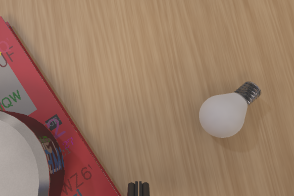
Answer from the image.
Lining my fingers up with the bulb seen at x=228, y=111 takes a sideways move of 57 mm right.
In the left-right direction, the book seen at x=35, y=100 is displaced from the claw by 75 mm left.
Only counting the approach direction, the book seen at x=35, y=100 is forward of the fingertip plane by 43 mm.
